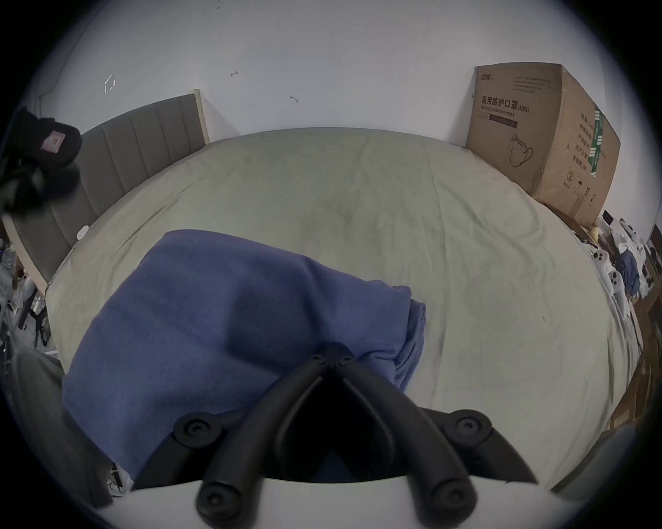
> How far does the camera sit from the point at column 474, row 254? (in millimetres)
182 mm
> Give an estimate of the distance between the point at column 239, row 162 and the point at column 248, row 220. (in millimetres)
315 mm
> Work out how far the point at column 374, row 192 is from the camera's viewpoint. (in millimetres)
273 mm
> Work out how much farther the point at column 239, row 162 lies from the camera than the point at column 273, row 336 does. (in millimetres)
315 mm
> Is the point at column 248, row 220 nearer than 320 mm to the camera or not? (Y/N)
Y
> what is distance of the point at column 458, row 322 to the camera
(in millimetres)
132 mm
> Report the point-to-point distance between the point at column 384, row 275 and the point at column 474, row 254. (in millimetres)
118 mm
